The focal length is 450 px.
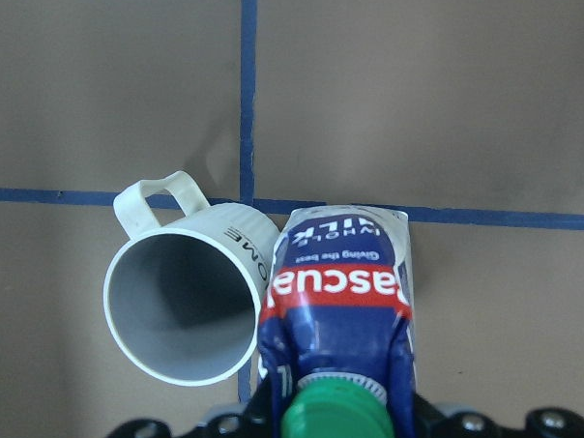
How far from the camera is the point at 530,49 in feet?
0.844

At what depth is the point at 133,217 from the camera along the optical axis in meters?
0.226

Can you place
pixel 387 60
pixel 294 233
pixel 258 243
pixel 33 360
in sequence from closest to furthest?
pixel 294 233
pixel 258 243
pixel 387 60
pixel 33 360

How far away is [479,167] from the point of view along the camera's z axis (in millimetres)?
275

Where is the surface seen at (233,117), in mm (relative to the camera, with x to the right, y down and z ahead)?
(-38, -66, 291)

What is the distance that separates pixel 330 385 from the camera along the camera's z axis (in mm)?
126

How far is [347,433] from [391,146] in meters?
0.200

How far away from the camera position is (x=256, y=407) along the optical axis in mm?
121

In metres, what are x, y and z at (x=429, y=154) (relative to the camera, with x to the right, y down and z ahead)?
(0.086, -0.040, 0.278)

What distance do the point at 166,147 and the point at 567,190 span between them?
256mm

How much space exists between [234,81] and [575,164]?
21.6 cm

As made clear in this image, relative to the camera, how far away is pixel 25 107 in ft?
1.020

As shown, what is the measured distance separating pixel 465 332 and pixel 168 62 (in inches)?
10.42

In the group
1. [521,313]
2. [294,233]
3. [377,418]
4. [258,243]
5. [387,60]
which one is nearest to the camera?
[377,418]

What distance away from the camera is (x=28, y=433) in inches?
14.58

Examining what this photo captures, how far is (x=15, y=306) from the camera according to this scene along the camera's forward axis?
0.346 metres

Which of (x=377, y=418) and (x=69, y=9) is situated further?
(x=69, y=9)

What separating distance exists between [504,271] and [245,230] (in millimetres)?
170

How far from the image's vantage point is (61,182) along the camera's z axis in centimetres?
31.9

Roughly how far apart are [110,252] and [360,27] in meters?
0.229

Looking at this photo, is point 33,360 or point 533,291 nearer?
point 533,291

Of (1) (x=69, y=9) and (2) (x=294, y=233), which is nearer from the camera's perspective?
(2) (x=294, y=233)

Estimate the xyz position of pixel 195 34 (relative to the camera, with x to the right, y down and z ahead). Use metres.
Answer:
(-0.061, -0.117, 0.284)
